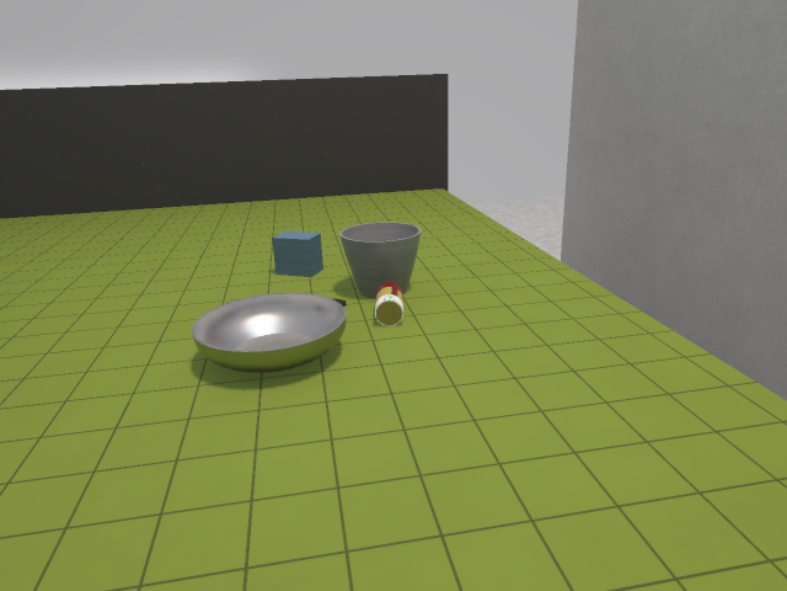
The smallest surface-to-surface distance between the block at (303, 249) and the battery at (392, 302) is 12.9 cm.
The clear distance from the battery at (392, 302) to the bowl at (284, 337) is 3.8 cm.
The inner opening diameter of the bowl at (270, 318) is 11.6 cm.
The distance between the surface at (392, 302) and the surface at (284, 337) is 10.0 cm.
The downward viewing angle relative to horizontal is 20 degrees.
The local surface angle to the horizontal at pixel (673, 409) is 0 degrees.
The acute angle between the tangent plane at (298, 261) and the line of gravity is 0 degrees.
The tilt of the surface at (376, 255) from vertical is 12 degrees.
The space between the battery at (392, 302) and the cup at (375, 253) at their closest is 1.4 cm.
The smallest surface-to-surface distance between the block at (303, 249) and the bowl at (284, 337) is 14.2 cm.
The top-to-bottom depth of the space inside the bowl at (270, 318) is 2.8 cm.
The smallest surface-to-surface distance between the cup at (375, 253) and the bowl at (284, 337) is 7.5 cm.
